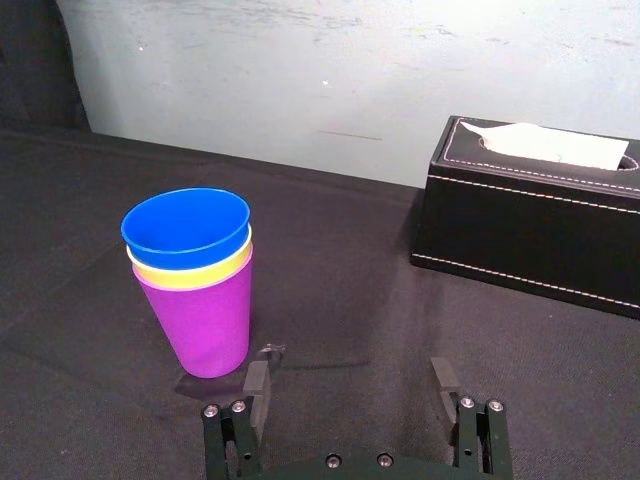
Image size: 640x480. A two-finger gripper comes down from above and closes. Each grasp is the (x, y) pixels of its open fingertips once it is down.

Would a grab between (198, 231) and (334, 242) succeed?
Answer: No

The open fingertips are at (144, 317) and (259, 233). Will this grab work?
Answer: Yes

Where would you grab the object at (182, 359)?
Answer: [[113, 280], [271, 247]]

